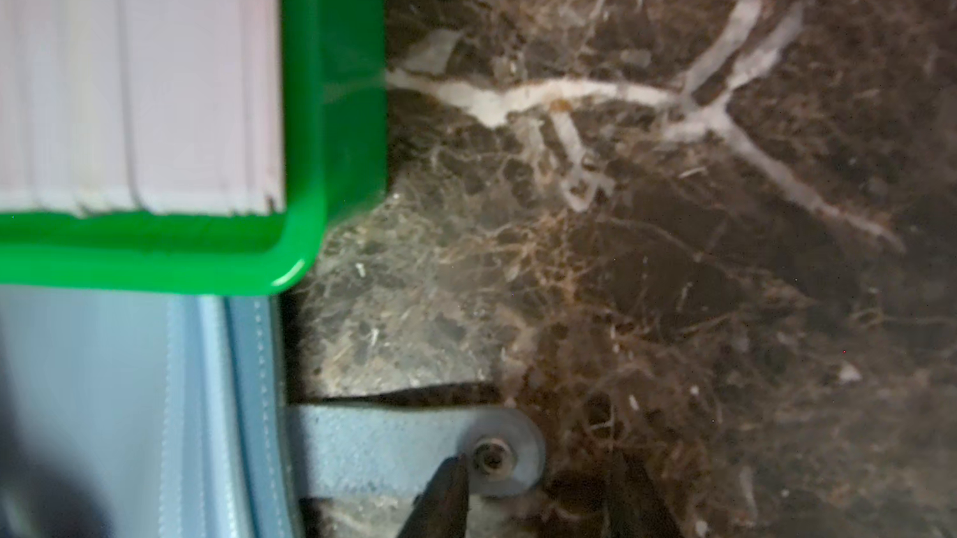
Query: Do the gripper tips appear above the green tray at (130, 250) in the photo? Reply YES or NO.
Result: NO
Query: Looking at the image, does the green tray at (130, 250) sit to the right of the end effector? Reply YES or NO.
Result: NO
